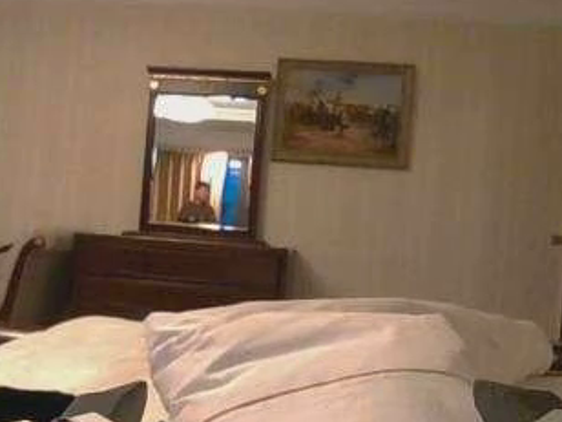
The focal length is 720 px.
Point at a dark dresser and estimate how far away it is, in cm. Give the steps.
Position in the image: (130, 276)
Edges: (73, 275), (284, 282)
Apparent span = √((284 - 73)² + (282 - 275)²) = 211 px
Actual span ≈ 110.7 cm
Depth = focal length × actual span / apparent span = 720 × 110.7 / 211 = 377.7 cm
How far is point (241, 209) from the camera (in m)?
4.121
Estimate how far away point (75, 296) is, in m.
3.759
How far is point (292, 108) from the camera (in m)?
4.120
